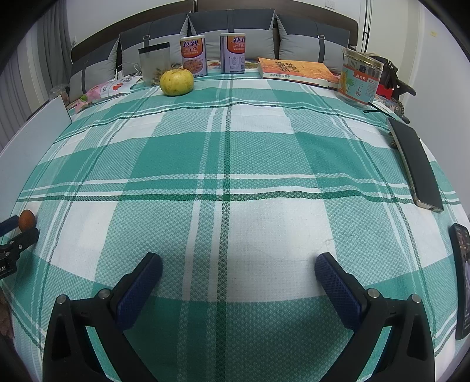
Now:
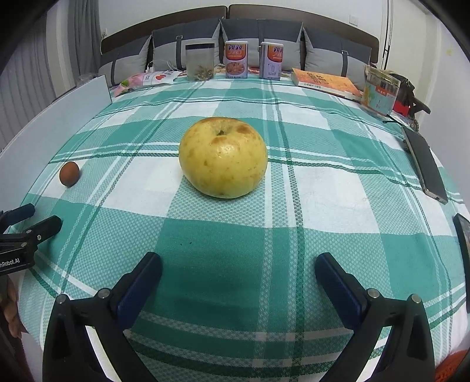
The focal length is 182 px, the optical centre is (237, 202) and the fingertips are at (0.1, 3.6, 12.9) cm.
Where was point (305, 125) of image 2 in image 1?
[259, 132]
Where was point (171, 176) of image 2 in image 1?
[99, 229]
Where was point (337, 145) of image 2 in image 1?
[300, 157]
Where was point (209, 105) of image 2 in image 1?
[153, 119]
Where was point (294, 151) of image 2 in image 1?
[235, 177]
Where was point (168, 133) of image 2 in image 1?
[104, 166]
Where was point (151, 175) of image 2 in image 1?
[84, 227]
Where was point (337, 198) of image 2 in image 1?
[286, 250]
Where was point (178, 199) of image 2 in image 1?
[102, 261]
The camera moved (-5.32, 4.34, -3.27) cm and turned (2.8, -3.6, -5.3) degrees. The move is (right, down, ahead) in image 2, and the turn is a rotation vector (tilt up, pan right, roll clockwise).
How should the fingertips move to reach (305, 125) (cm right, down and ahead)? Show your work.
Match in image 1: (259, 132)
Lens distortion: too large to triangulate
Depth by eye ≈ 23.3 cm
Right of the camera ≈ 9.8 cm
Down from the camera ≈ -11.0 cm
Offset = (right, down, depth) − fingertips = (9.8, -11.0, 23.3) − (0.1, 3.6, 12.9) = (9.7, -14.6, 10.4) cm
Between the fingers? no
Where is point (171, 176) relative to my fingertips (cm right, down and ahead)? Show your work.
Match in image 1: (99, 229)
Lens distortion: too large to triangulate
Depth by eye ≈ 16.2 cm
Right of the camera ≈ -6.2 cm
Down from the camera ≈ -2.4 cm
Offset = (right, down, depth) − fingertips = (-6.2, -2.4, 16.2) − (0.1, 3.6, 12.9) = (-6.3, -6.0, 3.3) cm
Between the fingers? no
